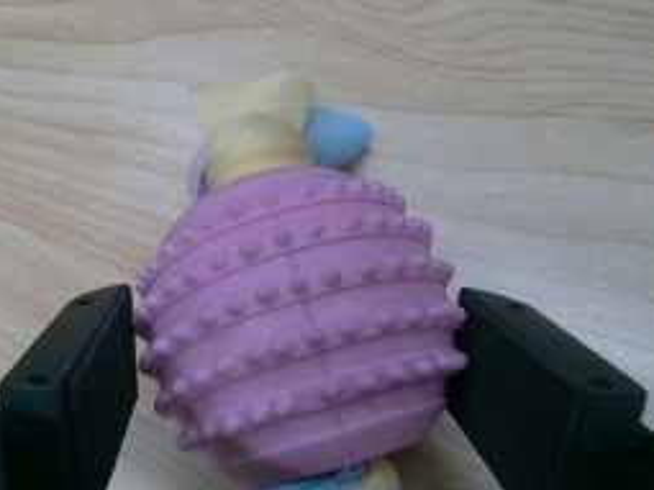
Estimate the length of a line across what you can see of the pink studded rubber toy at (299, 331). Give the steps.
Real size ≈ 4.5 cm
Edge pixels: (262, 172), (332, 468)
Size in the image = √((332 - 262)² + (468 - 172)²) = 304 px
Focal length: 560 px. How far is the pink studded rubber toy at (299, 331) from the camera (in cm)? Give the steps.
Distance from the camera = focal length × real size / size in the image = 560 × 4.5 / 304 = 8.3 cm
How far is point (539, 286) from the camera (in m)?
0.128
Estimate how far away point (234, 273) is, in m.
0.081
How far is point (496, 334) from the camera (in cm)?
8.3
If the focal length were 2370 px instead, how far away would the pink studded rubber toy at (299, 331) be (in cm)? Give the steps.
Distance from the camera = focal length × real size / size in the image = 2370 × 4.5 / 304 = 35.1 cm
